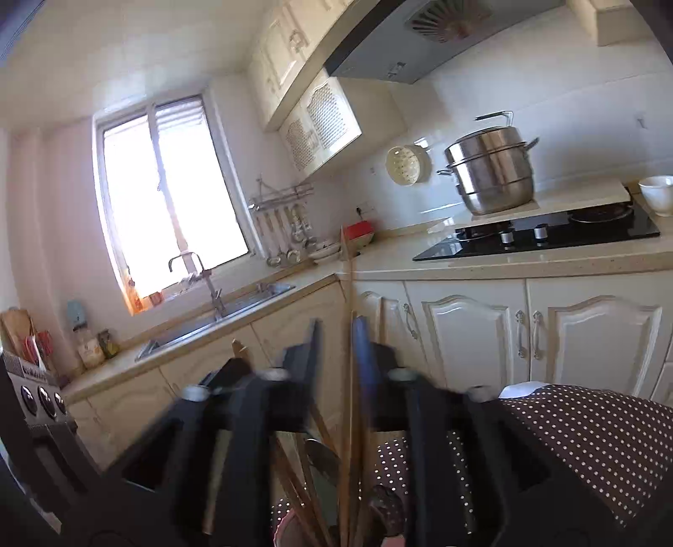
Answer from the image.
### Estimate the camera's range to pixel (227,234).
Roughly 1.587 meters from the viewpoint.

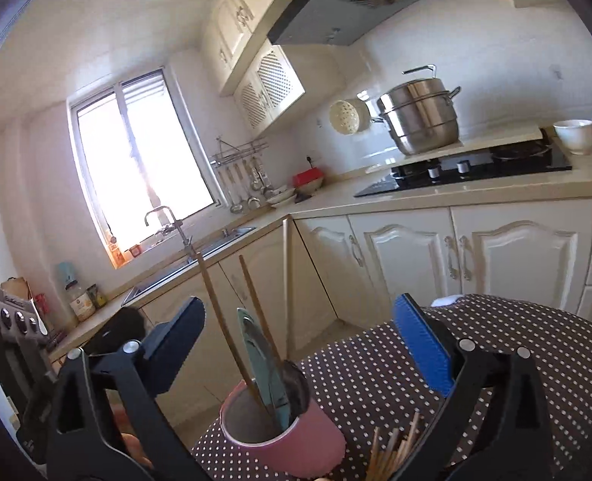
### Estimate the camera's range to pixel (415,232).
Roughly 0.629 meters from the viewpoint.

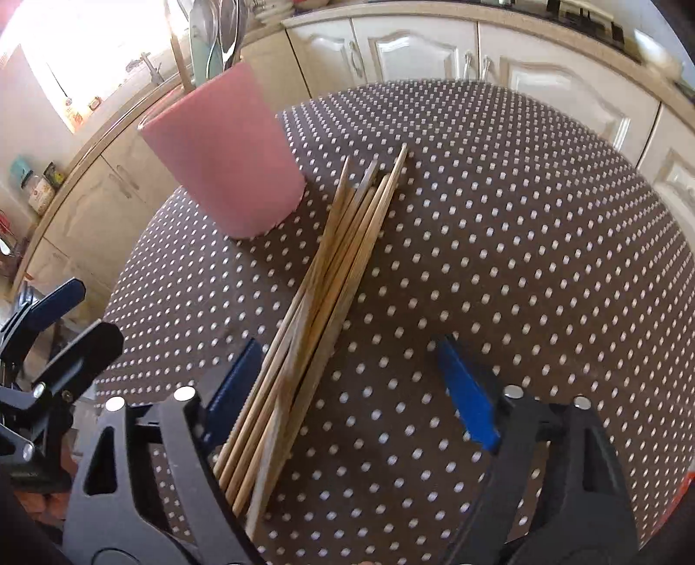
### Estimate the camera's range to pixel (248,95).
Roughly 0.118 meters from the viewpoint.

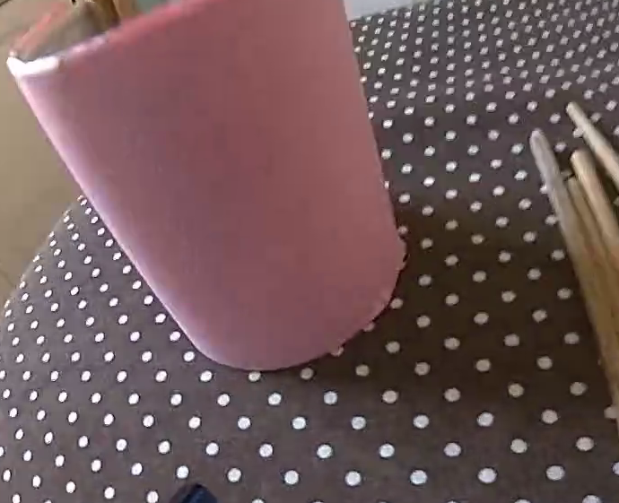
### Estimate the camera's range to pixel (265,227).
Roughly 0.132 meters from the viewpoint.

